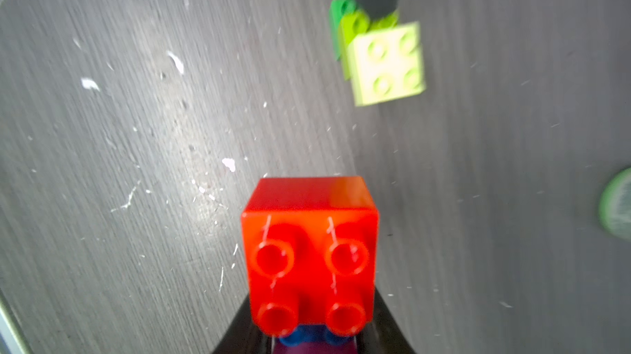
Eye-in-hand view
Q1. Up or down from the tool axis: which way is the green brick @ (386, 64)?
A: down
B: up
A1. B

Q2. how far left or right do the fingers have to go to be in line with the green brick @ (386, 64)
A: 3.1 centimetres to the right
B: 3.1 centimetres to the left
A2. A

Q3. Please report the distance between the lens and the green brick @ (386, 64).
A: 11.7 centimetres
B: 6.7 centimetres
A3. A

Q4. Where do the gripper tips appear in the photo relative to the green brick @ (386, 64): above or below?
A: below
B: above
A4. A

